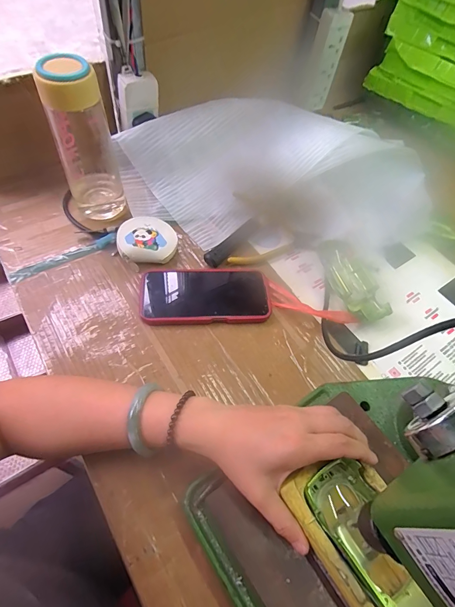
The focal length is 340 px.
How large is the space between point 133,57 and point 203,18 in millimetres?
146

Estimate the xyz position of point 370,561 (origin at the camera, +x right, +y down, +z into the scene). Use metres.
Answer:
(0.113, 0.204, 0.269)

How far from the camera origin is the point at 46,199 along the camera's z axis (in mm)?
524

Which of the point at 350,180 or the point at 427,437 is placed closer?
the point at 427,437

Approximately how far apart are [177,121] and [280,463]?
47.9 cm

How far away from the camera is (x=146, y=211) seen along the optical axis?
1.715 ft

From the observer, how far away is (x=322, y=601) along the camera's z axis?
10.28 inches

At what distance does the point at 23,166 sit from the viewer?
53.4 cm

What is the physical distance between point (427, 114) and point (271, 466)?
74.8 centimetres

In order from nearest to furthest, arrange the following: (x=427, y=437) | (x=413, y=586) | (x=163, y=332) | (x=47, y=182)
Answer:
(x=427, y=437) → (x=413, y=586) → (x=163, y=332) → (x=47, y=182)

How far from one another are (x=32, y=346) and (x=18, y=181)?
34.0cm

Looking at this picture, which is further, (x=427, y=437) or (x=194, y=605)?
(x=194, y=605)

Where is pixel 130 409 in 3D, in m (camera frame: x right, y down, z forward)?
(-0.088, 0.095, 0.307)

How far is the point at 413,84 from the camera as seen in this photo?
2.169 ft

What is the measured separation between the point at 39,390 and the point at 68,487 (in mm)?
297

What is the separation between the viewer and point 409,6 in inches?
24.48

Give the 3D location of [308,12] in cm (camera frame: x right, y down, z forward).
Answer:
(14.1, -50.4, 59.0)

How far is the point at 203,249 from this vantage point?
1.651 ft

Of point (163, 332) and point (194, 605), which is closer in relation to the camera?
point (194, 605)

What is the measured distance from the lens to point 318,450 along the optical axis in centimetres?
26.7

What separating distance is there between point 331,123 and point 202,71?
0.859 ft

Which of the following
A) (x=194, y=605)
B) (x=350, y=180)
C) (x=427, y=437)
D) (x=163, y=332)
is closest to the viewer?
(x=427, y=437)

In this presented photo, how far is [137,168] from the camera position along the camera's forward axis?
1.714 feet
